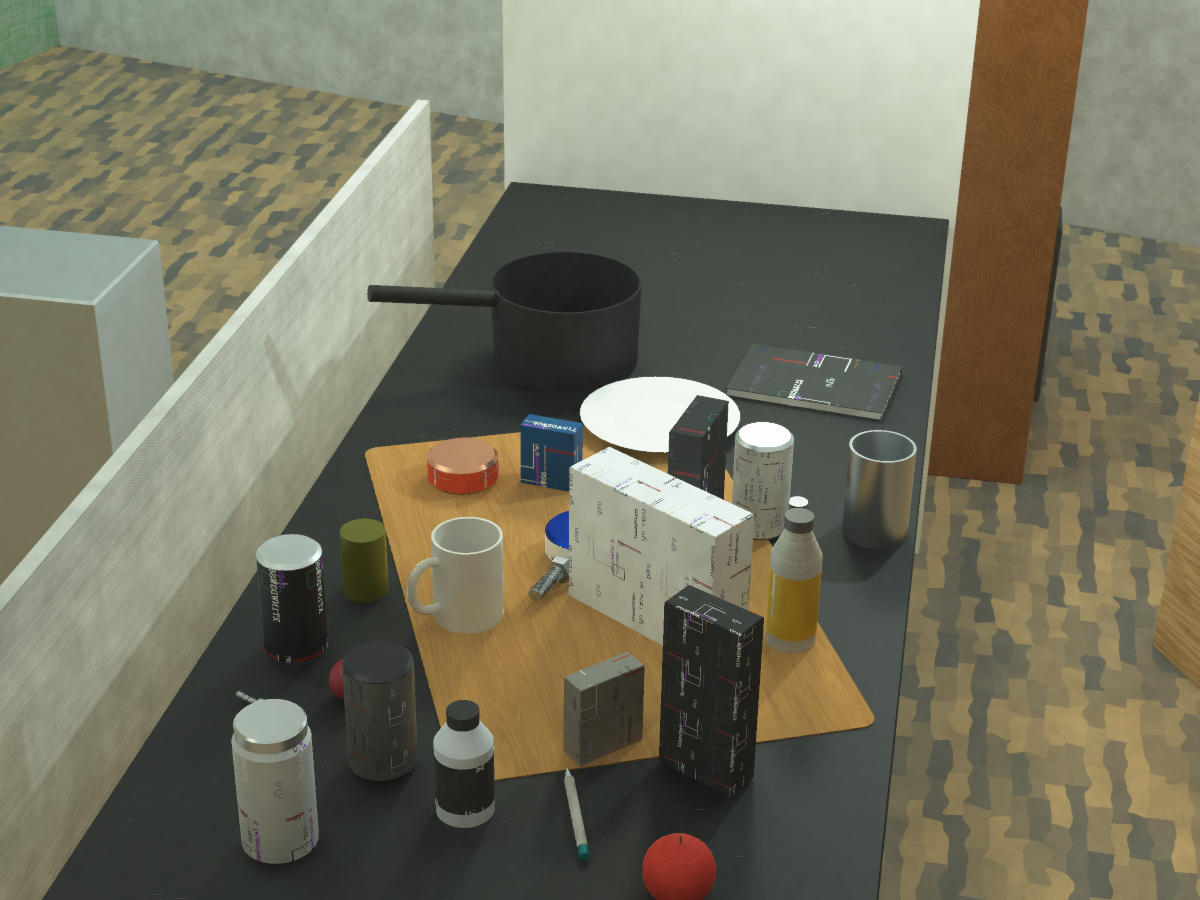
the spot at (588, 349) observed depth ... 2.50 m
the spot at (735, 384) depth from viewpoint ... 2.52 m
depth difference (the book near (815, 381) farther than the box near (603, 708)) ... 0.71 m
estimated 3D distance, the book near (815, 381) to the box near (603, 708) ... 0.83 m
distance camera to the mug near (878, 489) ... 2.16 m
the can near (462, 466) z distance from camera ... 2.28 m
